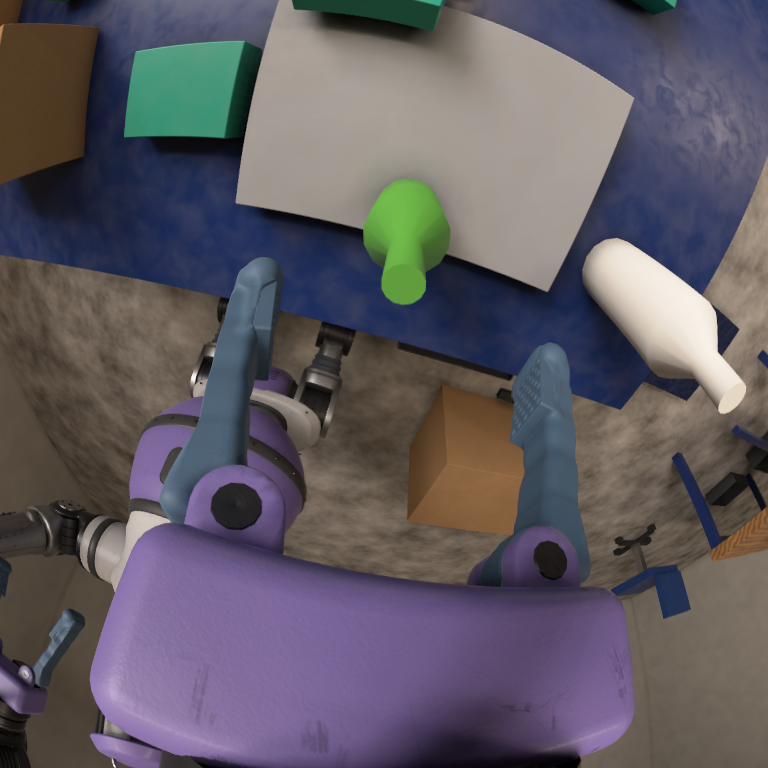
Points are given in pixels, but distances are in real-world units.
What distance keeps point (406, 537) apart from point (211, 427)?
298.6 cm

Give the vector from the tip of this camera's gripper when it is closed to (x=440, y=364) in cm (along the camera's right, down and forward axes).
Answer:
(25.1, -6.8, 144.9)

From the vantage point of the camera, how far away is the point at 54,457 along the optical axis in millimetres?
2679

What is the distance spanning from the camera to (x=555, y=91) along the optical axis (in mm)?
238

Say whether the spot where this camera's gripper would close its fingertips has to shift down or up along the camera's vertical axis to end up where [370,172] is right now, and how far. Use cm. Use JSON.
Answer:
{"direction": "up", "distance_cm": 20.4}

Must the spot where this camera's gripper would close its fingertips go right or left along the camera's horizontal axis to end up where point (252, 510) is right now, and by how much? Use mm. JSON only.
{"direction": "left", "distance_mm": 33}

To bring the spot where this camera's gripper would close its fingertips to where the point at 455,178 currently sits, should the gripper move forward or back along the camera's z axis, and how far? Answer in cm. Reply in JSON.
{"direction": "forward", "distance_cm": 18.6}

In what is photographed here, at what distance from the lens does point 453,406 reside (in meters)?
1.551

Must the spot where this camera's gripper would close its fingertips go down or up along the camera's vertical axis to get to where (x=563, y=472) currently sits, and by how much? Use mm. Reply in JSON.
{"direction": "down", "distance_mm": 47}

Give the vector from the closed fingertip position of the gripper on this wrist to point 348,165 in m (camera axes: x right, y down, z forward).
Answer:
(-0.048, -0.212, 0.186)

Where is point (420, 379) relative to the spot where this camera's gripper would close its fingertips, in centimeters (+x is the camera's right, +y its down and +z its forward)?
(16.4, 0.1, 151.4)

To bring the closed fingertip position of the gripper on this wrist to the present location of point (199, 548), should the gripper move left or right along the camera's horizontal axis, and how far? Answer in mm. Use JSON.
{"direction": "left", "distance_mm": 34}

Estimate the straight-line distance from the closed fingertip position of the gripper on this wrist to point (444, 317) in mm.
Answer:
358

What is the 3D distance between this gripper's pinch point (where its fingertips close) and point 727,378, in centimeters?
28.7

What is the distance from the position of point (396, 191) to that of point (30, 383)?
3.706 meters

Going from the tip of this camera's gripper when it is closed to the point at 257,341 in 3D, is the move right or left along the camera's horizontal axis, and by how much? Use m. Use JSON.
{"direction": "left", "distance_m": 0.046}

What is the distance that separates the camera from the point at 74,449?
257.6cm

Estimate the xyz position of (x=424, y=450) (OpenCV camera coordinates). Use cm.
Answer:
(19.6, 32.2, 164.8)

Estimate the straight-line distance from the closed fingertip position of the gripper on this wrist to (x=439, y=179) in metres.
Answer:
0.277

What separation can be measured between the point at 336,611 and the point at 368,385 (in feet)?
5.450
